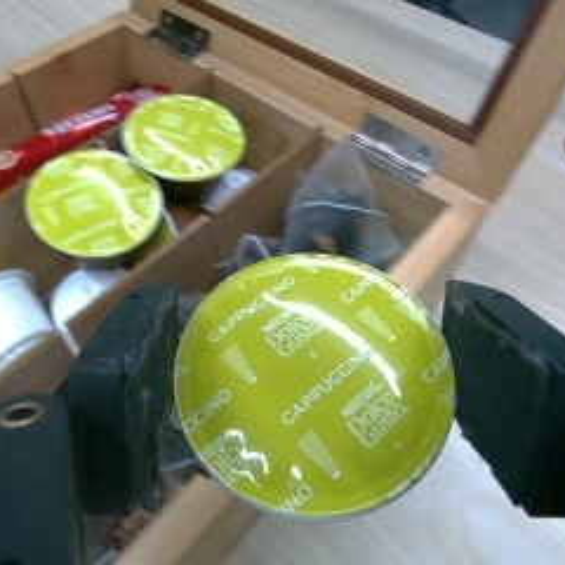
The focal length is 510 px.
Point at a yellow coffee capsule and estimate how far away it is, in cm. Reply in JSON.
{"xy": [316, 366], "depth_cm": 8.7}
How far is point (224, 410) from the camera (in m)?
0.09
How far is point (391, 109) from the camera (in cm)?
22.1
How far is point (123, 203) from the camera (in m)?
0.21
